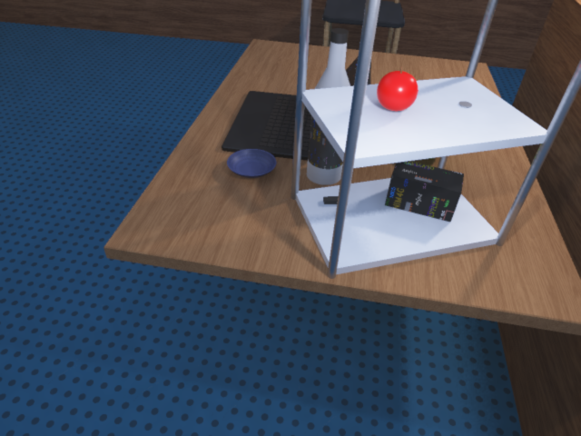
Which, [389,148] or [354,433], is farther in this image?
[354,433]

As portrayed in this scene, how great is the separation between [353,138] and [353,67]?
2.024 ft

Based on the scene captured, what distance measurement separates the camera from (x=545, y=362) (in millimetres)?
1101

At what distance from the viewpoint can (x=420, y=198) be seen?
0.822 metres

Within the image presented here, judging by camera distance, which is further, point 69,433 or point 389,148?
point 69,433

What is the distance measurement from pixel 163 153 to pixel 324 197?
4.749ft

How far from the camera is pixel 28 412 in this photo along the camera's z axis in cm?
115.2

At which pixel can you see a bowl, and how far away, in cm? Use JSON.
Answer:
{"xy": [251, 163], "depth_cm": 97.5}

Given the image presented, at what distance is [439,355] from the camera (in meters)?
1.335

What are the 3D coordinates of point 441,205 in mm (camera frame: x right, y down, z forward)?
(279, -23, 815)

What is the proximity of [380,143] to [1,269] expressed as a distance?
146.2 centimetres

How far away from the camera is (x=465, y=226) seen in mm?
823

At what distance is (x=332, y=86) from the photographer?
802 mm

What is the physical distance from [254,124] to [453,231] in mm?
539

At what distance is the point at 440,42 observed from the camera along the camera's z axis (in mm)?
3100

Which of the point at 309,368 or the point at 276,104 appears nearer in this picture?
the point at 276,104

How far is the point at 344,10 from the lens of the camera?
2.454m

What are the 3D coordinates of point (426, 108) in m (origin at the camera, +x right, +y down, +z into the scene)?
(0.219, -0.176, 0.714)
